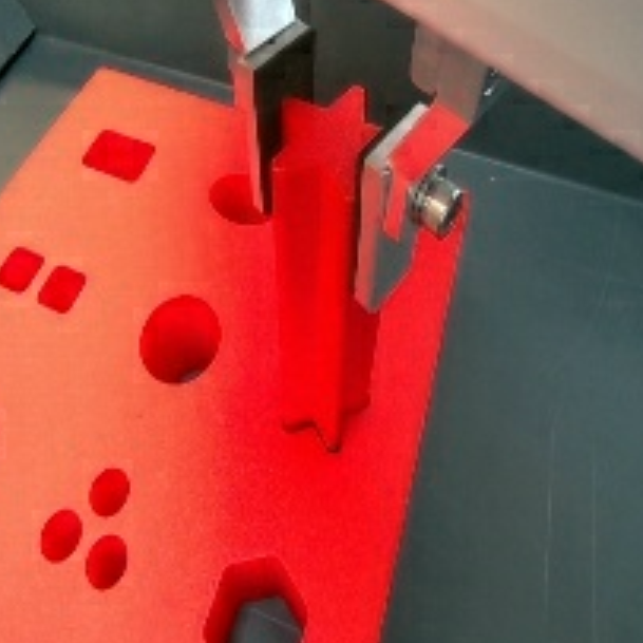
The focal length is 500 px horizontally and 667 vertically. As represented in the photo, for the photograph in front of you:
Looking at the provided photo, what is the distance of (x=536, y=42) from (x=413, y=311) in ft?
0.540

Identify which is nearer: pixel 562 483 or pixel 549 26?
pixel 549 26

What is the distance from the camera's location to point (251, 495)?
188mm

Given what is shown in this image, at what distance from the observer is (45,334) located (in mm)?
215

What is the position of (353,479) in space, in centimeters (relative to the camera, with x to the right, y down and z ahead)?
(1.2, 4.6, 19.3)

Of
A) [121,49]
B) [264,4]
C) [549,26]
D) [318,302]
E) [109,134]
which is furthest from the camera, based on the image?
[121,49]

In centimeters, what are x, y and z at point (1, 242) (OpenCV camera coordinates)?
(-15.8, -2.9, 23.6)

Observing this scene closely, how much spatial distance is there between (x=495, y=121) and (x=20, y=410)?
302 millimetres

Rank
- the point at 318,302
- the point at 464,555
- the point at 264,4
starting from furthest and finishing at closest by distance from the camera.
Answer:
the point at 464,555 → the point at 318,302 → the point at 264,4

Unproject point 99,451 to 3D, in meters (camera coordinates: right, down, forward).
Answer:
(-0.088, 0.039, 0.192)

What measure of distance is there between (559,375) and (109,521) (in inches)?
9.17

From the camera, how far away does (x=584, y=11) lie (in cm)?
6.2

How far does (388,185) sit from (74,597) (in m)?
0.151

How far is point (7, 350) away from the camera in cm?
21.0

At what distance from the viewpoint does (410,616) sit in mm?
218

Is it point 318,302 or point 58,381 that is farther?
point 58,381

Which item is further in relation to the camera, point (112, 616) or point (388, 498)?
point (388, 498)

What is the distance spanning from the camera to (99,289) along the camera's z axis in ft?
0.742

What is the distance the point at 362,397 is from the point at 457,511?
8.1 centimetres

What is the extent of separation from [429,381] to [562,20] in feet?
0.519

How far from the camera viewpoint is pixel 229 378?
0.209 m

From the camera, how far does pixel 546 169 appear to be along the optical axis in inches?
13.41

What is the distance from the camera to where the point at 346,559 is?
17.9cm
